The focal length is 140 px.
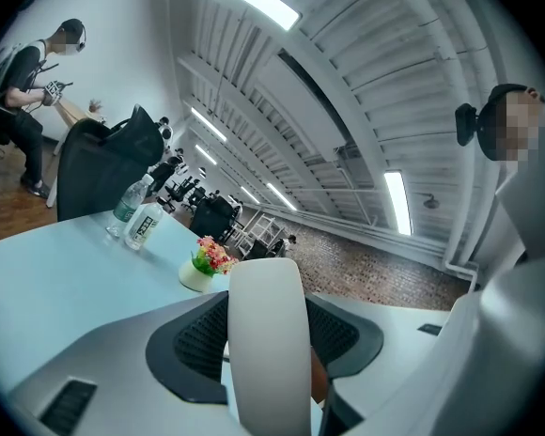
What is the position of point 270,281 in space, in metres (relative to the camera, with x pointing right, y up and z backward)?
(-0.002, -0.044, -0.093)

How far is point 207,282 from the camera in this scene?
463 millimetres

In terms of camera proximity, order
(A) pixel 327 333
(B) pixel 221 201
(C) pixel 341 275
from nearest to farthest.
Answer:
(A) pixel 327 333, (B) pixel 221 201, (C) pixel 341 275

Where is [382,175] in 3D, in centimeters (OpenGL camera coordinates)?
(163.5, 64.2, -176.3)

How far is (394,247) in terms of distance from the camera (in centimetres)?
235.3

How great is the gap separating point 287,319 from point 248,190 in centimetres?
596.6

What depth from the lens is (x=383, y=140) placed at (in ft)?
5.26

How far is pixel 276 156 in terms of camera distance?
3.97m

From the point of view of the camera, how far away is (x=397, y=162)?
5.569ft

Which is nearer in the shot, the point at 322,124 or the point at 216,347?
the point at 216,347

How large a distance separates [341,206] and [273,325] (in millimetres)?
4300

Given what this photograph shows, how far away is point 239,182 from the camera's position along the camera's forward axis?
5633 millimetres

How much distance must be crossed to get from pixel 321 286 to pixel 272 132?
383.0 cm

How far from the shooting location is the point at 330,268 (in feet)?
11.15

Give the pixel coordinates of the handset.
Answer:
(267, 358)

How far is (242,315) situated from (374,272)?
11.546 ft

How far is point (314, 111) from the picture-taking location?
1.59 metres

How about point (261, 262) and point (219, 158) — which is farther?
point (219, 158)
